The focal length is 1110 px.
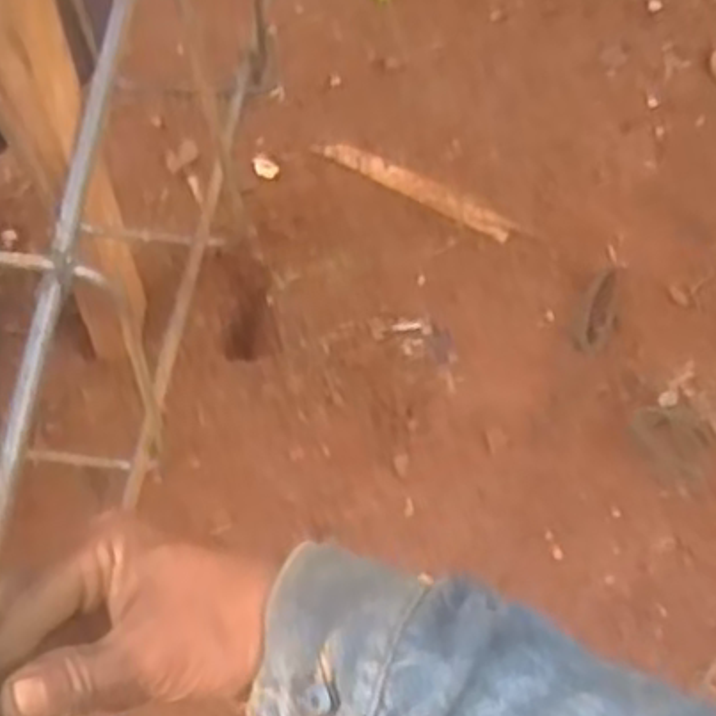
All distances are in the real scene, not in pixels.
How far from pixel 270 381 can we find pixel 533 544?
22.9 cm

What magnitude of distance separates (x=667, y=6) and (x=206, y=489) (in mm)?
568

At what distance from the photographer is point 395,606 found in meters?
0.364

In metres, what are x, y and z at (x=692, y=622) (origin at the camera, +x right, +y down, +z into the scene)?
(0.228, 0.181, 0.755)

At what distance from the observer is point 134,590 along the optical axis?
37.6cm

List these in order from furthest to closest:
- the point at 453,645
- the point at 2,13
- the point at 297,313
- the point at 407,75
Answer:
1. the point at 407,75
2. the point at 297,313
3. the point at 2,13
4. the point at 453,645

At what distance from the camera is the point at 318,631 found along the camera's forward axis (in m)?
0.365

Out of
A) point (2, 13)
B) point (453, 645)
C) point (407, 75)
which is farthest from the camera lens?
point (407, 75)

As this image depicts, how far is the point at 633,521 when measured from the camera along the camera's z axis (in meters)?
0.782

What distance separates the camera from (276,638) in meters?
0.367

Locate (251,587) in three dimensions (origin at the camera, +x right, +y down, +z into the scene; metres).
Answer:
(-0.036, 0.078, 0.373)

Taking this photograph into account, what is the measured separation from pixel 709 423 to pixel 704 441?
14mm

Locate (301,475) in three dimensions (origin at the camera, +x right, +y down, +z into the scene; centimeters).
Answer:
(-4.2, 8.6, 81.4)

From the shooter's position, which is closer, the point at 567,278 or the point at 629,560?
the point at 629,560

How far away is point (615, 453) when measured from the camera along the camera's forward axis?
0.796 m

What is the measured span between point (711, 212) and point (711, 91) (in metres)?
0.119

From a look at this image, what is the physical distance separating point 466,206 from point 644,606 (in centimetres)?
34.2

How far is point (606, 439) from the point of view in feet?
2.635

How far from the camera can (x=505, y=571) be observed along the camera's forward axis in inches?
30.57

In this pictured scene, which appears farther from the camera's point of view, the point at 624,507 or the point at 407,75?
the point at 407,75

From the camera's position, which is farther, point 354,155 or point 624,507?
point 354,155

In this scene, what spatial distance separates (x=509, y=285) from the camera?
87.2 centimetres

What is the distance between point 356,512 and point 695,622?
9.66 inches
